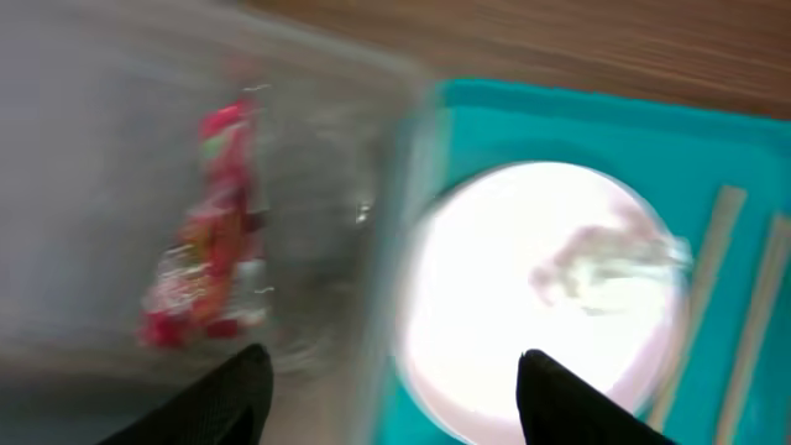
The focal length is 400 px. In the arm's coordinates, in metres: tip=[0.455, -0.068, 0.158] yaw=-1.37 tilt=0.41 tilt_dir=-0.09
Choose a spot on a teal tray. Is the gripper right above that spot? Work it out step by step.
Teal tray: pixel (680, 150)
Where the gripper would land: (363, 263)
Offset right in the picture ≈ 0.213 m
Offset up in the picture ≈ 0.075 m
Picture right, in the arm's axes = (cos(yaw), sin(yaw)) = (cos(-1.37), sin(-1.37)) = (0.199, -0.980)
Picture up, in the arm's axes = (-sin(yaw), cos(yaw)) = (0.980, 0.199)
Move = offset right * picture right + offset up * picture up = 0.213 * (0.199, -0.980) + 0.075 * (0.980, 0.199) = (0.116, -0.194) m
Target = tip + move = (0.455, -0.068) + (0.116, -0.194) = (0.571, -0.262) m
Length of the move = sqrt(0.116^2 + (-0.194)^2) = 0.226 m
Lined up (within 0.02 m)? 0.226 >= 0.02, so no
